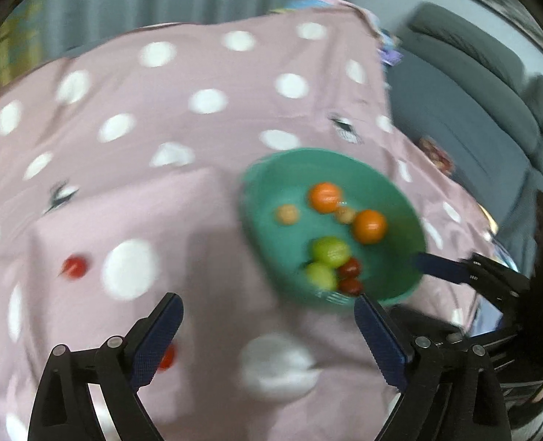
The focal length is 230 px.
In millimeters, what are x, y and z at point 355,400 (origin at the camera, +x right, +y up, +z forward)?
(83, -174, 156)

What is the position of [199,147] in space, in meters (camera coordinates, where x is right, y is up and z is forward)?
(-0.119, 0.123, 0.351)

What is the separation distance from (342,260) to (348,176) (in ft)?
0.421

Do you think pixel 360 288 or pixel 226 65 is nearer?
pixel 360 288

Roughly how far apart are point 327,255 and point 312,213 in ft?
0.300

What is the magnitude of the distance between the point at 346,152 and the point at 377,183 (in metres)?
0.198

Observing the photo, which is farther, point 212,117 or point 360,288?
point 212,117

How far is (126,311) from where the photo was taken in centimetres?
18.3

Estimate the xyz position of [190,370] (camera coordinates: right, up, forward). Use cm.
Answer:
(-7.4, -13.5, 16.3)

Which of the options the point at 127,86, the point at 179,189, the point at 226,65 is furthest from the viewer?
the point at 226,65

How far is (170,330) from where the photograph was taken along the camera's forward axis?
8.7 cm

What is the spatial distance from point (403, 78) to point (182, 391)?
924 mm

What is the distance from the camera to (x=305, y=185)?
306 millimetres

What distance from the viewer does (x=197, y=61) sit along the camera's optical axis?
0.402 meters

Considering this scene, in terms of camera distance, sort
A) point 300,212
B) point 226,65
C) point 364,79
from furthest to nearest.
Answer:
point 364,79, point 226,65, point 300,212

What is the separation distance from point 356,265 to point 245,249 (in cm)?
12.3

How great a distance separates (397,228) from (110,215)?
36.5cm

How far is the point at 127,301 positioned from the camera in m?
0.189

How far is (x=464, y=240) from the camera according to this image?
387 mm

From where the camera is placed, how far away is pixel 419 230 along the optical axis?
0.228m

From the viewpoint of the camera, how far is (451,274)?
14.1 centimetres

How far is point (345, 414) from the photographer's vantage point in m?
0.148

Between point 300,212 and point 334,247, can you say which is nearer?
point 334,247
